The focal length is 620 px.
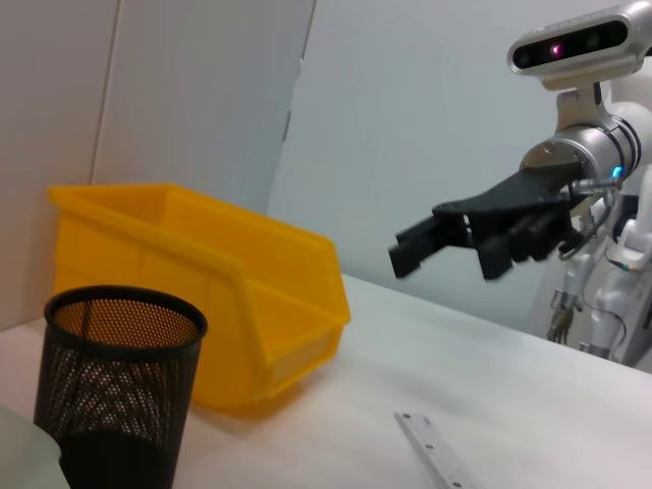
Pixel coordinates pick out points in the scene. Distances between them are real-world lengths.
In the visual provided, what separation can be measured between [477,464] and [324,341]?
147 mm

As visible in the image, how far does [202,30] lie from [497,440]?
0.477 metres

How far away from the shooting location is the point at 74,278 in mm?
490

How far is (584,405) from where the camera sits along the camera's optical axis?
0.624 metres

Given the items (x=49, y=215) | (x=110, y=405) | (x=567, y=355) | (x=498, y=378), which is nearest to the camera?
(x=110, y=405)

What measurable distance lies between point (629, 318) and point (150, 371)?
1.845m

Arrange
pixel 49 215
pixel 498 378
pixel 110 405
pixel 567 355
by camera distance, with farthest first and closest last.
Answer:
pixel 567 355 → pixel 498 378 → pixel 49 215 → pixel 110 405

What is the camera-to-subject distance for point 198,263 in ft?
1.401

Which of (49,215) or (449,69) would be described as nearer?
(49,215)

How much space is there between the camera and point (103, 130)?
1.765ft

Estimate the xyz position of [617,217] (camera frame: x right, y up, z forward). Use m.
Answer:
(0.950, 0.093, 1.989)

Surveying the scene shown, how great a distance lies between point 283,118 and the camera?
2.919 feet

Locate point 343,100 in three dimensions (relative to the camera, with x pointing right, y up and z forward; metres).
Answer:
(0.035, 0.206, 0.872)

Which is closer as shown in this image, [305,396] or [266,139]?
[305,396]

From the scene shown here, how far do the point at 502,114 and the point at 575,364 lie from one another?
0.325 metres

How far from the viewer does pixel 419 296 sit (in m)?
0.881

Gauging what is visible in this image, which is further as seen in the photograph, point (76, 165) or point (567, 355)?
point (567, 355)

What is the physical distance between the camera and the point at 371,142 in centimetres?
86.8

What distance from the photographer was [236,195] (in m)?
0.822

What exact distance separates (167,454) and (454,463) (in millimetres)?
220

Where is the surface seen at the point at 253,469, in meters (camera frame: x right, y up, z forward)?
(-0.042, -0.143, 0.401)

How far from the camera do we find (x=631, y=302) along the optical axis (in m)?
1.769

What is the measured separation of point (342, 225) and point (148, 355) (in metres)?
0.617
